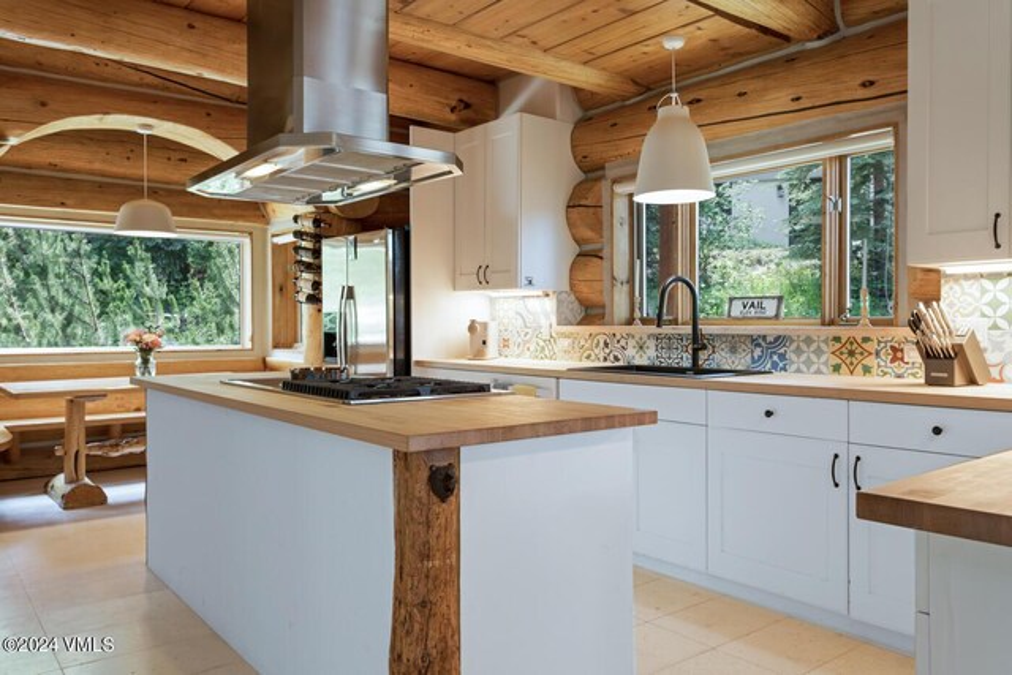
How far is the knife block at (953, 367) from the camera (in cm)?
270.3
